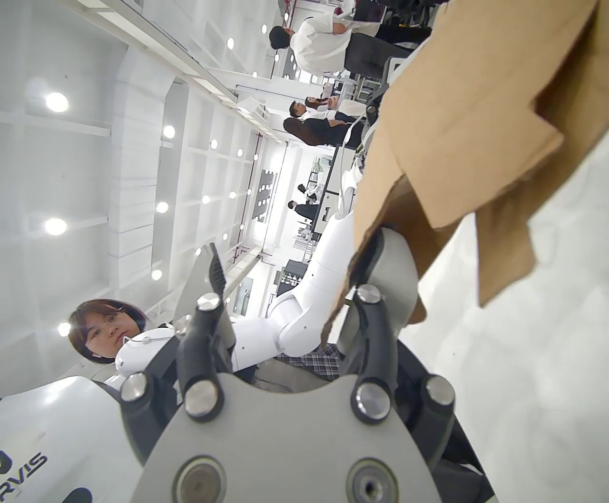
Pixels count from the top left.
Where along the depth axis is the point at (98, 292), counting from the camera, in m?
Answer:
approx. 4.02 m
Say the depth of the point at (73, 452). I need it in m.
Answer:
approx. 0.19 m
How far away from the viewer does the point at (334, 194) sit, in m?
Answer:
approx. 1.76 m
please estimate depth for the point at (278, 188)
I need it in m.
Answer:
approx. 6.93 m
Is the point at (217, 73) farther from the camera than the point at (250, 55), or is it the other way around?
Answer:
the point at (250, 55)
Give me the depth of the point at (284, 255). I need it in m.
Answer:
approx. 7.00 m
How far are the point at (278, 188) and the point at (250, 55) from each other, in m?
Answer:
approx. 3.53 m
